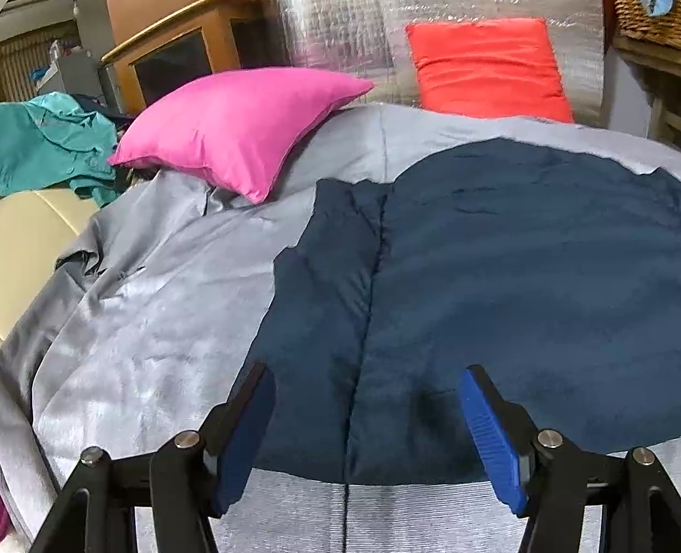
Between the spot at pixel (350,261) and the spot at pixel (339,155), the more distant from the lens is the spot at pixel (339,155).
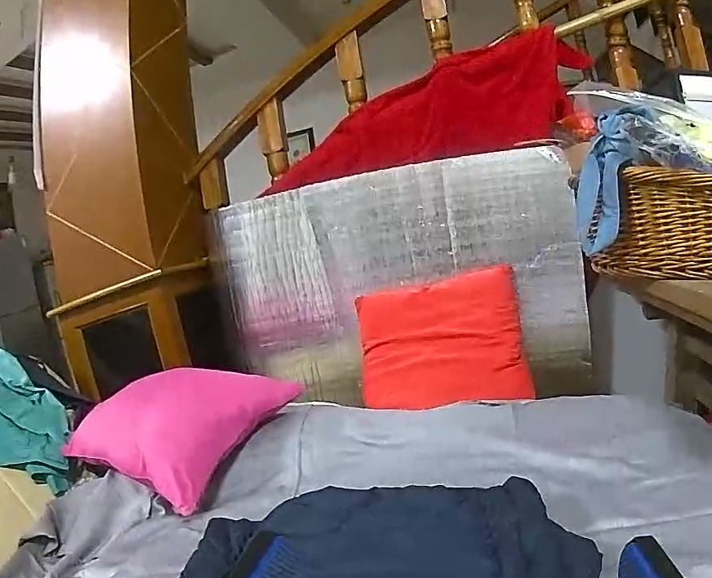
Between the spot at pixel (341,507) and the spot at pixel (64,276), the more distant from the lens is the spot at pixel (64,276).
